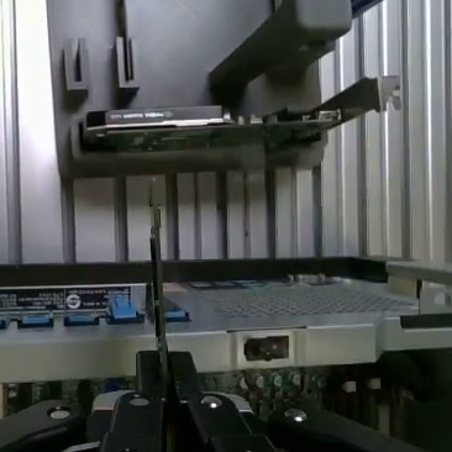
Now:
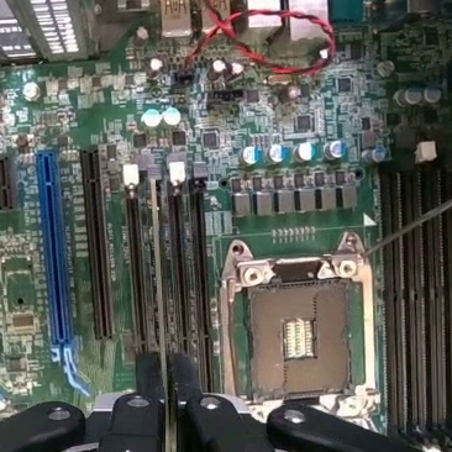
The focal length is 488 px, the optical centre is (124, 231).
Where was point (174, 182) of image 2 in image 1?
hidden
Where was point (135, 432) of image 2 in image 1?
on the gripper
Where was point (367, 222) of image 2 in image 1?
hidden
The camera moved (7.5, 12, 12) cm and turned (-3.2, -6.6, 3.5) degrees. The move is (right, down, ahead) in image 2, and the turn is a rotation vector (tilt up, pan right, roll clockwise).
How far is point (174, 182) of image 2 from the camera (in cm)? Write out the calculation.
Match in image 1: hidden, so can't triangulate
Estimated depth ≈ 22.5 cm
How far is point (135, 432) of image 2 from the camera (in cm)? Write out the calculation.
Match in image 1: it moves with the camera, so can't triangulate
Estimated depth ≈ 9.5 cm
